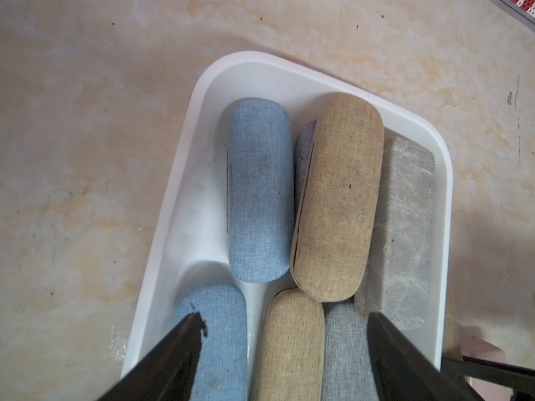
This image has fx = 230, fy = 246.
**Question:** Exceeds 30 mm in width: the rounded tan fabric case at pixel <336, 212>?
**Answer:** yes

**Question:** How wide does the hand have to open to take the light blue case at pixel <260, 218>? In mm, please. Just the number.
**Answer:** 60

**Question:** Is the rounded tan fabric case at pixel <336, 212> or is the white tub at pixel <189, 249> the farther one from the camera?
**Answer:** white tub

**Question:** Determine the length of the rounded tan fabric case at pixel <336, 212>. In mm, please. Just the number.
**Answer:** 162

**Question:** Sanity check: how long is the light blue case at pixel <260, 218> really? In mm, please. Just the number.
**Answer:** 157

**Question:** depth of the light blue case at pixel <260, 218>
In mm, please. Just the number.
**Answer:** 197

